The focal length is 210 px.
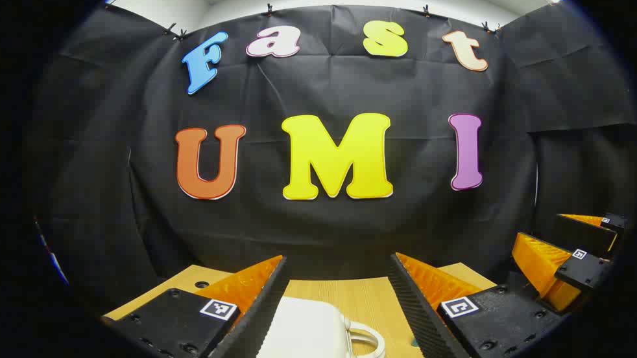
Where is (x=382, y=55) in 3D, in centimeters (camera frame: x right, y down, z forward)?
(20.0, -46.5, 54.4)

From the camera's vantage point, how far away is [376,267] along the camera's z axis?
577 millimetres

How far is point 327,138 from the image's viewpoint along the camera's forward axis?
571 mm

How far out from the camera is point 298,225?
1.936 feet

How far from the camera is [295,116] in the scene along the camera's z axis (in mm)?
578

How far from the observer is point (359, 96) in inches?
21.98

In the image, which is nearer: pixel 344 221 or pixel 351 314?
pixel 351 314

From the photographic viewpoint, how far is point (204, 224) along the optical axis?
0.63 meters

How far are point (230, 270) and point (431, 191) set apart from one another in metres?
0.74

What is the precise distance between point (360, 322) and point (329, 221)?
334 mm

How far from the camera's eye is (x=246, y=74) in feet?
1.94

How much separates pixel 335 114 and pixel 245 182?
35.3 centimetres

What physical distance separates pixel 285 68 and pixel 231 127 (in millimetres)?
279

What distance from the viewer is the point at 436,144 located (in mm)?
540

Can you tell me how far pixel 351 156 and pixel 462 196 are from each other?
0.39 m

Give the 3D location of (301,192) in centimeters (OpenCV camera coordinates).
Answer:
(-5.0, 4.4, 58.5)

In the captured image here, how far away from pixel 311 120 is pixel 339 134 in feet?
0.31

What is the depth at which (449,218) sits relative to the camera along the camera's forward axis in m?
0.55

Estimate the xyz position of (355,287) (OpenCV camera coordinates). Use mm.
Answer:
(102, 378, 543)
